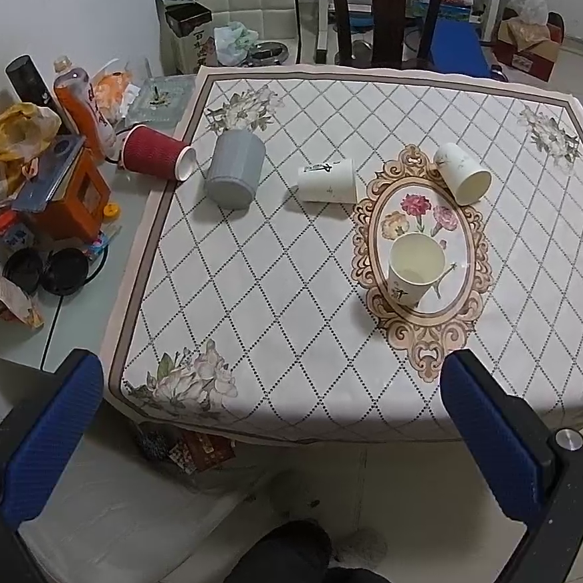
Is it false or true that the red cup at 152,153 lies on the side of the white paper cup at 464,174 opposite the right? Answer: true
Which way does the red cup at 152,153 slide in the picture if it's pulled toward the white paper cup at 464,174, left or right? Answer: right
